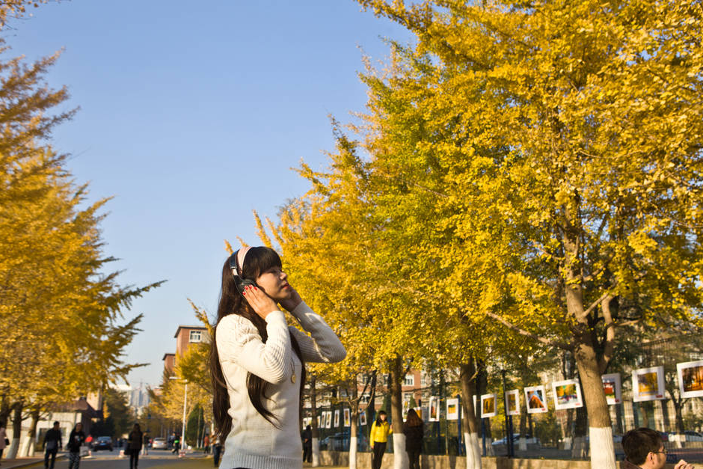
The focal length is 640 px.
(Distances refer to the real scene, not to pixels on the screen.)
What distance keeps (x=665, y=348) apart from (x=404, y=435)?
9474 mm

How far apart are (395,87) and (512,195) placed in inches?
197

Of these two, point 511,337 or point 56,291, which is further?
point 56,291

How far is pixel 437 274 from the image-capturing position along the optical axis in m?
13.6

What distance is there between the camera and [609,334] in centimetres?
1226

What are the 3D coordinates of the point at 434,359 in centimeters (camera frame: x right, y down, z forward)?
(204, 306, 1561)

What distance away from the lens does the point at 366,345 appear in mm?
15872

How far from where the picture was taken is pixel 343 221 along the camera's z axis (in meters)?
17.4

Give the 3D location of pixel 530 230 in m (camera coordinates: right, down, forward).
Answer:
(3.38, -0.07, 12.06)

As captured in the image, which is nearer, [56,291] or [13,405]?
[56,291]

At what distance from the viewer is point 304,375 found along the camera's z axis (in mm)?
2713

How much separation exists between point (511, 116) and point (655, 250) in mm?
3208

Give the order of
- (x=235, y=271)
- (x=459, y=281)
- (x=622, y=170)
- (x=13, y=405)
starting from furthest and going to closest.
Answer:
(x=13, y=405), (x=459, y=281), (x=622, y=170), (x=235, y=271)

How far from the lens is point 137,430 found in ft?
80.8

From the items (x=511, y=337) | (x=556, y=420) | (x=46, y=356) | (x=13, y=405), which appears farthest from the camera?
(x=13, y=405)

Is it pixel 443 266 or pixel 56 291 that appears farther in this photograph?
pixel 56 291

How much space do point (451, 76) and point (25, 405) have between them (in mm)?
26270

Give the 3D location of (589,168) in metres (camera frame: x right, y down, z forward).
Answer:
(3.35, -0.92, 8.97)

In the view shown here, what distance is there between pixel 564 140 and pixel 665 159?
7.31 feet

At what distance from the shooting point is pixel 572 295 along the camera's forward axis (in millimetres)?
12241

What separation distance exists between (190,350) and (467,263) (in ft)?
110

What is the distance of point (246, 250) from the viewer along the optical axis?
2.64 metres

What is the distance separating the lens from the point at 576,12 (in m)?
10.5
